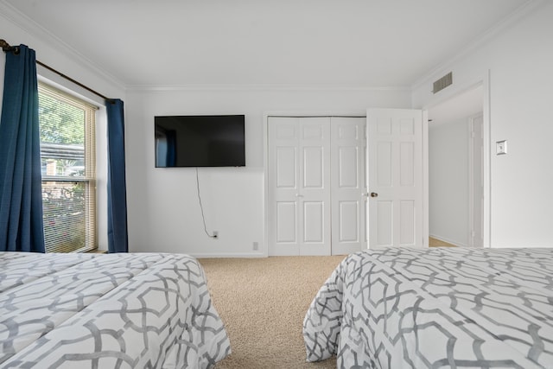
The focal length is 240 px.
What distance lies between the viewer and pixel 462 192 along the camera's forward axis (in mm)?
4020

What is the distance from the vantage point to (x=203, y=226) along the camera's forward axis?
332cm

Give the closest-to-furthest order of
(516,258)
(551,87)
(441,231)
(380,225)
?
(516,258), (551,87), (380,225), (441,231)

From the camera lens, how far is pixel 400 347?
709mm

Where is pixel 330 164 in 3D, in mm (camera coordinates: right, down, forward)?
(772, -284, 3371)

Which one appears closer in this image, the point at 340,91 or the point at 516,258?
the point at 516,258

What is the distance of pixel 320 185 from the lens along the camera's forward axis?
3361 millimetres

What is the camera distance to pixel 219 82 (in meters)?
3.16

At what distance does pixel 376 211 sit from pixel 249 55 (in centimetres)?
240

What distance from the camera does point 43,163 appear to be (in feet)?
7.51

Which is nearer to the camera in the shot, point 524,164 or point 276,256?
point 524,164

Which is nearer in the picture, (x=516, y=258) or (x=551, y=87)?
(x=516, y=258)

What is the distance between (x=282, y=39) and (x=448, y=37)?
5.17ft

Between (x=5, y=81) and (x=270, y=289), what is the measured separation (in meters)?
2.75

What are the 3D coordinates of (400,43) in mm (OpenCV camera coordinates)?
(1216, -1382, 2312)

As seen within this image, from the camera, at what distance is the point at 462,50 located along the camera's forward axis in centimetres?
245

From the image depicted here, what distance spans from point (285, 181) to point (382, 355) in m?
2.65

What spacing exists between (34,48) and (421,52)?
12.1 ft

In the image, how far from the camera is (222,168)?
131 inches

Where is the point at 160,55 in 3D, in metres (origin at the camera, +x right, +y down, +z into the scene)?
(-1.23, -1.36, 2.49)

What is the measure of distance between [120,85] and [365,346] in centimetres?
385

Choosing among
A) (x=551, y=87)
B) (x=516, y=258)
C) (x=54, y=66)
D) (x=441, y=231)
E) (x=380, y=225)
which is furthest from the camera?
(x=441, y=231)

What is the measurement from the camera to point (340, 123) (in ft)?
11.1
